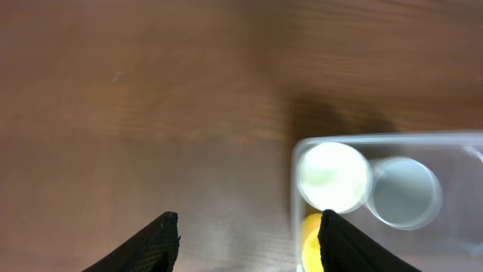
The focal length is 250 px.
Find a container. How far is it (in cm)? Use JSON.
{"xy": [440, 248], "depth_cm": 35.2}
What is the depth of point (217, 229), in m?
0.37
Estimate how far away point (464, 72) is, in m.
0.36
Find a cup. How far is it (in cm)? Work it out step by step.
Location: (404, 200)
Edge pixels: (398, 228), (412, 160)
Size in the image = sqrt((412 - 398)^2 + (228 - 160)^2) = 69 px
Actual size: about 8.0 cm
Distance = focal length * actual size / size in the image = 250 * 8.0 / 69 = 29.0 cm
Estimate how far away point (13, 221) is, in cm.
38.0
